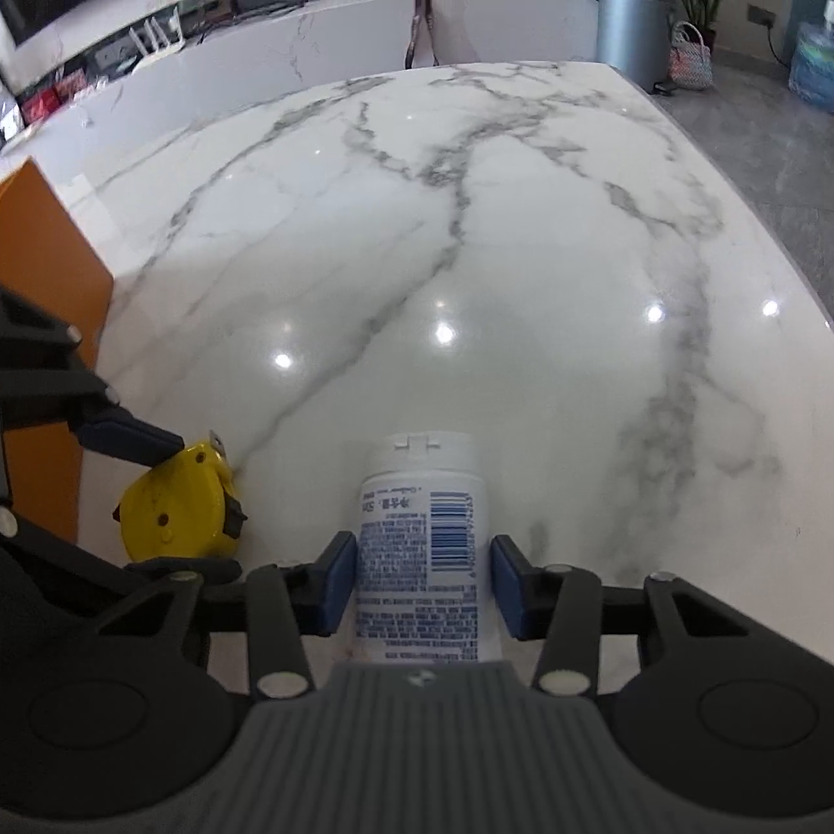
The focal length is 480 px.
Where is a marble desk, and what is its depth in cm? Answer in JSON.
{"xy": [562, 270], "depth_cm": 23.3}
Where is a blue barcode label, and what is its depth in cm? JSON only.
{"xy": [450, 530], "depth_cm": 13.2}
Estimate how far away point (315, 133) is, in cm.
33.9
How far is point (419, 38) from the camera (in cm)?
117.9
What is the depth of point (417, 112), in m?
0.34
